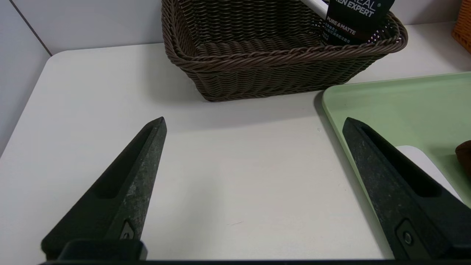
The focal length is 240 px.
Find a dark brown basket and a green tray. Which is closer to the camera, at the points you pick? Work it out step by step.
Dark brown basket: pixel (243, 46), depth ≈ 41.1 cm
Green tray: pixel (414, 109), depth ≈ 34.1 cm
Compare the depths: 34.1 < 41.1
Closer to the camera: green tray
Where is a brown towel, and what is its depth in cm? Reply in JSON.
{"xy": [463, 149], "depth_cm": 27.7}
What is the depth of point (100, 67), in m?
0.392
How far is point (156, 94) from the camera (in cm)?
35.7
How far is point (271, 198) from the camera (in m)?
0.265
